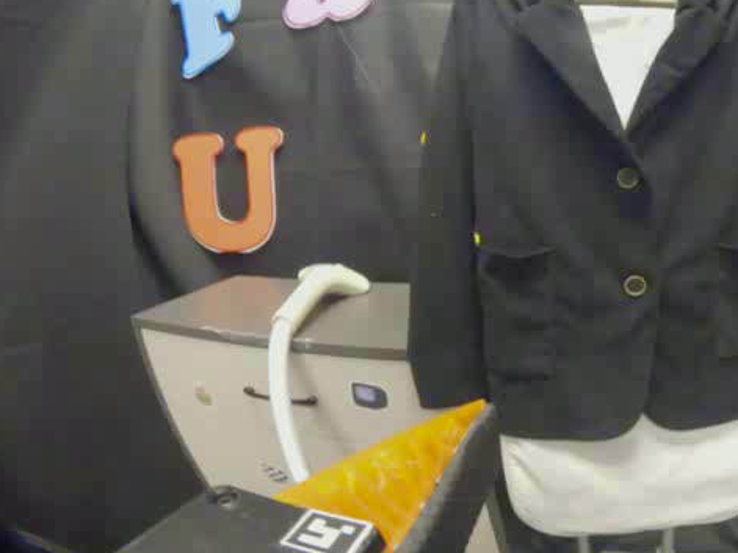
1. Find the real distance, not the image one, between the steamer hose at column 287, row 378 and the form at column 632, row 475. [inches] No need to be exact. Tell me briefly.
Approximately 17 inches.
2. Of the jacket at column 611, row 206 and the steamer hose at column 287, row 378, which one is farther from the camera? Tell me briefly.
Looks like the steamer hose.
3. So how much further back is the surface at column 240, row 72 than the surface at column 618, row 80, then (inches)? No need to be exact. Answer in a sentence.
It's 25 inches deeper.
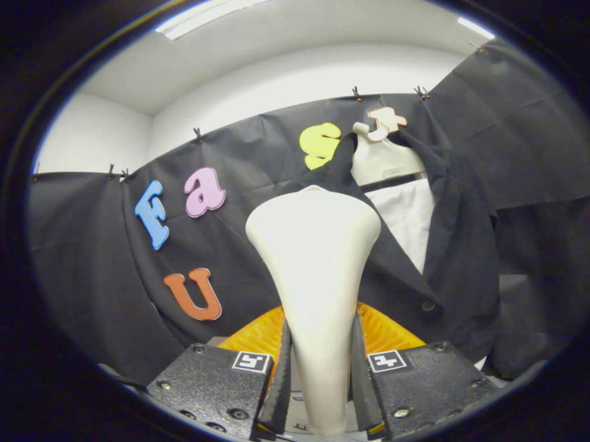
4. Find the real distance, not the image one, between the surface at column 285, row 85 and the black jacket at column 460, row 245. [inches] No need to be exact. Tell me briefly.
Approximately 44 inches.
5. Of the black jacket at column 460, row 245 and the garment steamer at column 314, row 258, which one is farther from the camera? Tell me briefly.
Looks like the black jacket.
6. So how much further back is the surface at column 285, row 85 than the surface at column 479, row 240, then (inches)? No need to be exact. Answer in a sentence.
It's 23 inches deeper.
